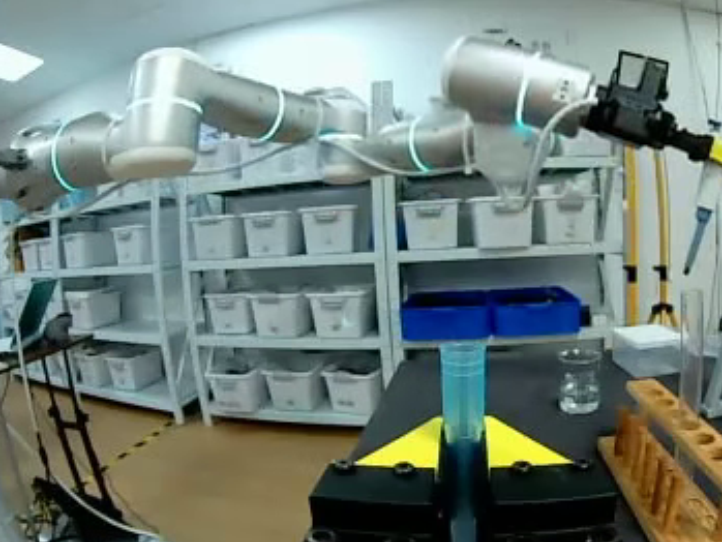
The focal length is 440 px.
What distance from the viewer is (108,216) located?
3.080 meters

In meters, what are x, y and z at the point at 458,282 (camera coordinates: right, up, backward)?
(0.568, -0.066, -2.516)

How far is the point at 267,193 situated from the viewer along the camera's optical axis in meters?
2.704

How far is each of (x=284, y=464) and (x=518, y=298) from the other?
1.515 m

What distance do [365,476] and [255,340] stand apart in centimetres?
231.4

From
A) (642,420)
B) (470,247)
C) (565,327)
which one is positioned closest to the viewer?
(642,420)

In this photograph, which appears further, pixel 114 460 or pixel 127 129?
pixel 114 460

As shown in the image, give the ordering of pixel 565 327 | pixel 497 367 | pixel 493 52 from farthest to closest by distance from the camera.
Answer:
pixel 565 327, pixel 497 367, pixel 493 52

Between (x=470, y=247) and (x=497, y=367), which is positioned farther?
(x=470, y=247)

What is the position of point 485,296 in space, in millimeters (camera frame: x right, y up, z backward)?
(684, -144, -2349)

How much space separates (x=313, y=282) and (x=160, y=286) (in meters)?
0.948

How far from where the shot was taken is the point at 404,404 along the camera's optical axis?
680 mm

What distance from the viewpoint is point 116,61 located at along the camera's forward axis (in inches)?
117.16

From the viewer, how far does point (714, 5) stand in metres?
1.833

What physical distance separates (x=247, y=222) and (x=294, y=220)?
0.269 m

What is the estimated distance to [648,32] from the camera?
2.082 meters

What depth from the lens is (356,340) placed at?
7.068ft

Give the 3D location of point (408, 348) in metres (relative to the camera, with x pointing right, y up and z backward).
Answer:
(0.240, -0.402, -2.242)

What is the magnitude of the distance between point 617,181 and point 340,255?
1.542 meters

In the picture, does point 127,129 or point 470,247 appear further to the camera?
point 470,247

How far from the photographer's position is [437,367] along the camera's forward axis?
86.4 centimetres

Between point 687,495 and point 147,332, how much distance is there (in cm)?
287.3

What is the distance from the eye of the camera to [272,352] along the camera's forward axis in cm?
268.3
